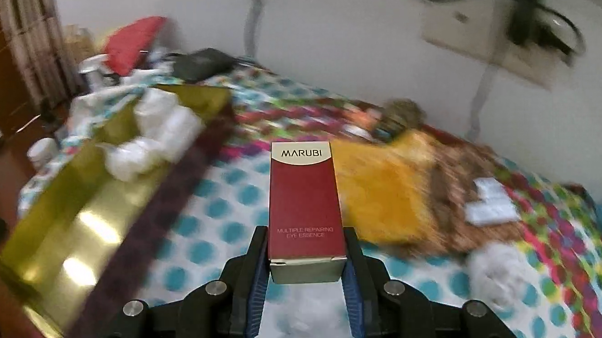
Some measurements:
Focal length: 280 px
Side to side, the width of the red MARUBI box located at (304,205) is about 28 millimeters.
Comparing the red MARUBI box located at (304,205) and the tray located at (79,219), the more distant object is the tray.
